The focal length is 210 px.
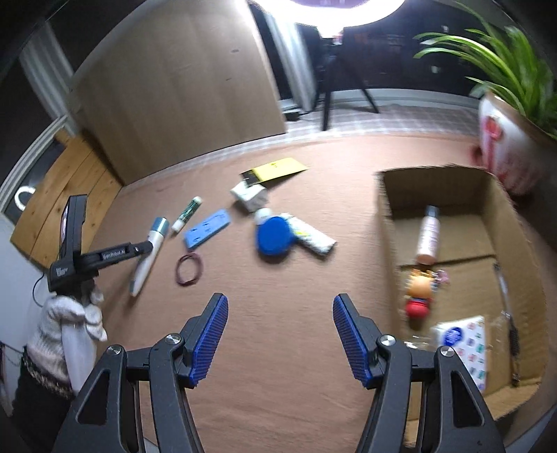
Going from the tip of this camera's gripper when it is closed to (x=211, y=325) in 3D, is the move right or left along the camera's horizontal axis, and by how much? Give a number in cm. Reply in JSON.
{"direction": "left", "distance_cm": 3.2}

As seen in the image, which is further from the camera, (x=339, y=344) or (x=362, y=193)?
(x=362, y=193)

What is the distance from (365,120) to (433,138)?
149mm

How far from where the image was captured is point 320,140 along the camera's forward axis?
0.36 m

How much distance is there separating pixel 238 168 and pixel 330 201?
199 mm

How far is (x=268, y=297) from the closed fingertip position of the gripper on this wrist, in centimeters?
11.5

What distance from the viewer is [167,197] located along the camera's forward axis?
422 mm

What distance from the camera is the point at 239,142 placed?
44.8 centimetres

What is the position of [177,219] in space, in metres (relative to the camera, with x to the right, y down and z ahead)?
(-0.178, -0.040, 0.347)

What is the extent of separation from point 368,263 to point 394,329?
83 millimetres

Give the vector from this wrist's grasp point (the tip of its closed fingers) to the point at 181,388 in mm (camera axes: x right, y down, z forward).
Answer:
(-33, 11, -76)

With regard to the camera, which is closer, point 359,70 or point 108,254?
point 108,254

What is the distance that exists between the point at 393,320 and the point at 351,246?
0.10 m

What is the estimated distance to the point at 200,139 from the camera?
0.45m

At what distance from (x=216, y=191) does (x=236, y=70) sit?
253mm

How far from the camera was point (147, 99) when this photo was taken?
361mm

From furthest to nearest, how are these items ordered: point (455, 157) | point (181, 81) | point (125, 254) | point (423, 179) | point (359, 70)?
point (359, 70) → point (181, 81) → point (455, 157) → point (125, 254) → point (423, 179)

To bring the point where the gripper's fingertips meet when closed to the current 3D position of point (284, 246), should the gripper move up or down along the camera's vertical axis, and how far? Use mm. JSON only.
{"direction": "up", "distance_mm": 32}

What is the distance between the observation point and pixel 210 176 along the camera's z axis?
0.41 meters

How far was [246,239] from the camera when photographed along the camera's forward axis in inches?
11.56

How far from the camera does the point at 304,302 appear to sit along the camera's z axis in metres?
0.23

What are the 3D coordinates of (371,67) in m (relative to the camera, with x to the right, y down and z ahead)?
(0.229, -0.433, 0.366)

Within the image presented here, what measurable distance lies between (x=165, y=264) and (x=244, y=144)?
30.2 cm

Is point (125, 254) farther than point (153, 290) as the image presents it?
No

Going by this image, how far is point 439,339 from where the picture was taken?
0.431ft

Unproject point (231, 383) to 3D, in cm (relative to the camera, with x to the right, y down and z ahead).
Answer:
(-5.3, 15.5, 19.7)

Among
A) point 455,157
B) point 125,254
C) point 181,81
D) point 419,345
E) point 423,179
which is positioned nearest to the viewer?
point 419,345
